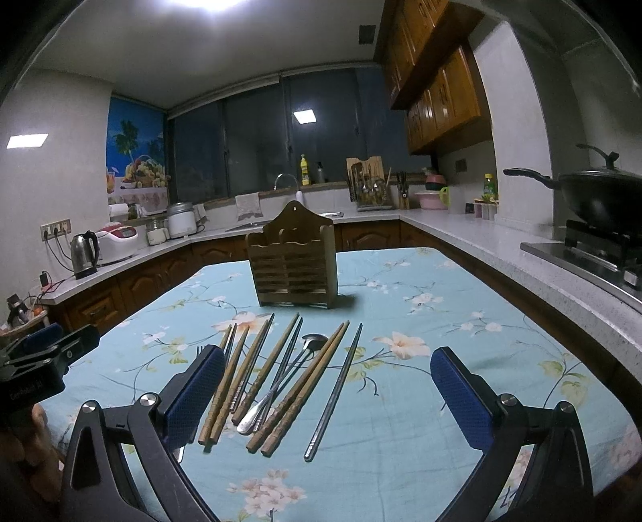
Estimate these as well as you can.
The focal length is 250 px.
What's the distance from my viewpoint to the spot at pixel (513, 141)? 23.1 in
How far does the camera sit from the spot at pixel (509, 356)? 8.6 in
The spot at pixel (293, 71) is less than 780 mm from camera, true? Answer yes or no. no
